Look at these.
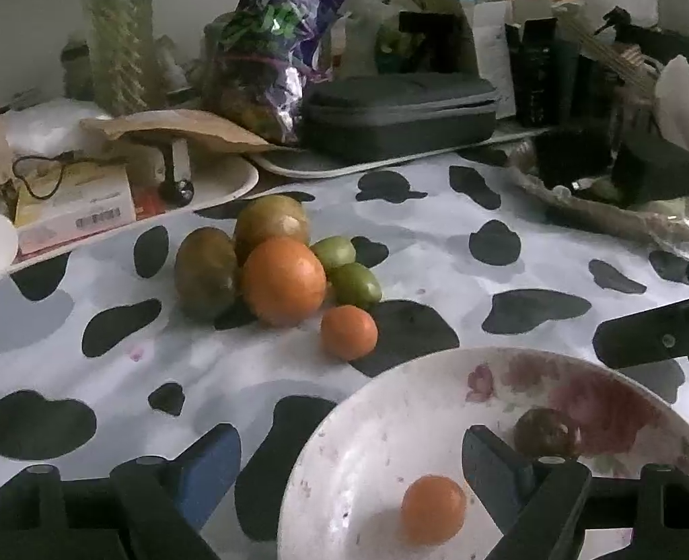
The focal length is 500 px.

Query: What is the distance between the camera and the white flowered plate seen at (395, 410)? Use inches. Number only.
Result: 9.0
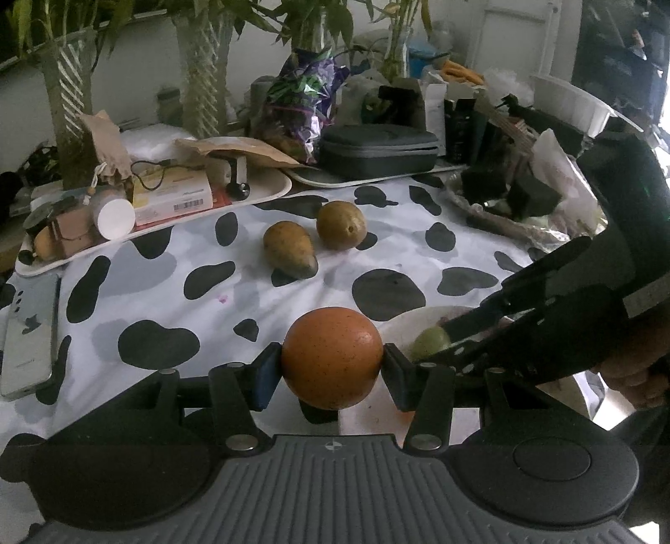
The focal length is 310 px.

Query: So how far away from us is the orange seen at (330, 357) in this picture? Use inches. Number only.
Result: 4.9
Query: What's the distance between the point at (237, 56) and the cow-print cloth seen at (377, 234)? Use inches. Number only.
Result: 32.5
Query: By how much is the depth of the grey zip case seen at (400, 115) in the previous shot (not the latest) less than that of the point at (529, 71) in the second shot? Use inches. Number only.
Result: 13.2
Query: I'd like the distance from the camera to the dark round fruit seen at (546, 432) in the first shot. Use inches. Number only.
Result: 8.2
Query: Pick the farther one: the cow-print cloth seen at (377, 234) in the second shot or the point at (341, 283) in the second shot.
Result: cow-print cloth seen at (377, 234) in the second shot
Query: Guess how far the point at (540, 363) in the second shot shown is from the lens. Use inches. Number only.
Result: 4.7
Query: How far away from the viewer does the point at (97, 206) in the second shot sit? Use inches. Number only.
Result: 11.3
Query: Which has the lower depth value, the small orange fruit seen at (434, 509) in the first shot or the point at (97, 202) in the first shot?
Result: small orange fruit seen at (434, 509) in the first shot
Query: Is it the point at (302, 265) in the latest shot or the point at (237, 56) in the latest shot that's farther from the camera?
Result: point at (237, 56) in the latest shot
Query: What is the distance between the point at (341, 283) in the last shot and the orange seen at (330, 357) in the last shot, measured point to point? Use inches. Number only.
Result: 7.3
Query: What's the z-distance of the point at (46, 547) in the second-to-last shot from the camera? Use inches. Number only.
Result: 2.3
